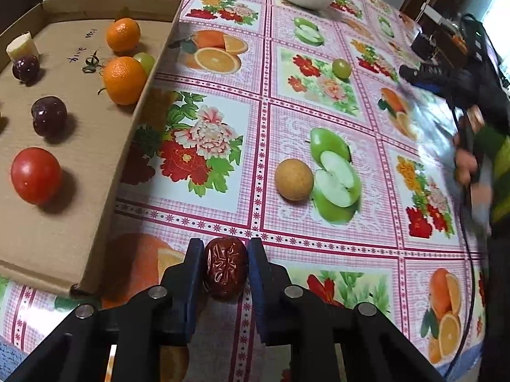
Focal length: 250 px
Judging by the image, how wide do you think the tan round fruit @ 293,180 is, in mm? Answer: Maybe 25 mm.
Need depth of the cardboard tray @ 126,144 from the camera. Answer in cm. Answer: It's about 11.4 cm away.
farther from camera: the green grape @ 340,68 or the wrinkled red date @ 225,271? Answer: The green grape is further away.
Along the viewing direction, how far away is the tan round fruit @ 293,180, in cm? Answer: Roughly 14.5 cm.
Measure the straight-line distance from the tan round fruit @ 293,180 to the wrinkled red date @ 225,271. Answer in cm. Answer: approx 7.0 cm
